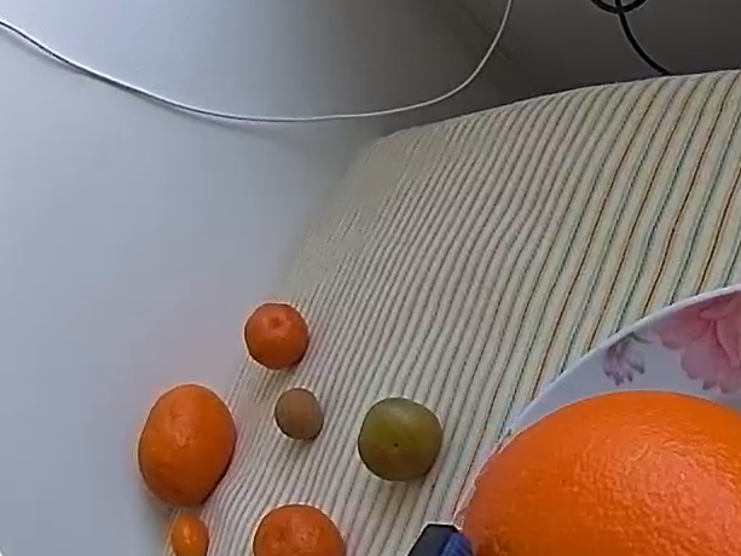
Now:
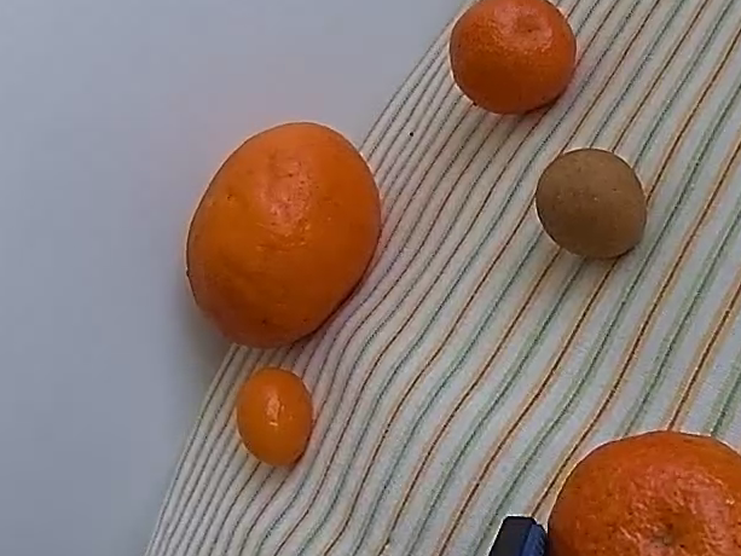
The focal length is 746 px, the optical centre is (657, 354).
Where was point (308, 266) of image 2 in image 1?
[195, 460]
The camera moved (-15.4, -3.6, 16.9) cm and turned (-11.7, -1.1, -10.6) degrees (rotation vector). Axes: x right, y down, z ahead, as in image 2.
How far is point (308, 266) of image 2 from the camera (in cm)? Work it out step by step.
Same point in image 1: (195, 460)
Lens distortion: too large to triangulate
Depth ≈ 19.3 cm
